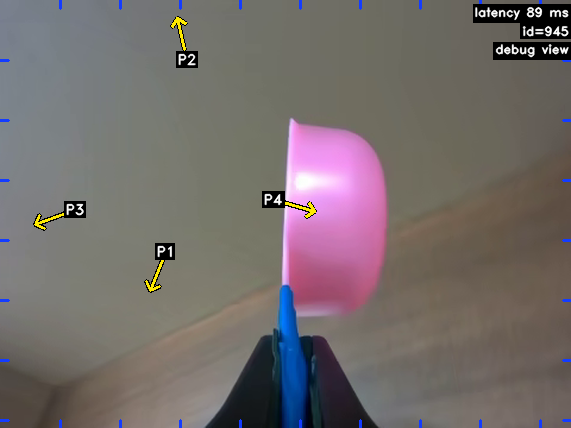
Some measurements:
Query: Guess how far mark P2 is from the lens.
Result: 36.6 cm.
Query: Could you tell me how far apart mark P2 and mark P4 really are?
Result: 33.0 cm.
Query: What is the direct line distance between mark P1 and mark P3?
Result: 19.8 cm.
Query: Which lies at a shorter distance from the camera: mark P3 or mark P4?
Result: Mark P4.
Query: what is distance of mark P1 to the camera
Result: 65.0 cm.
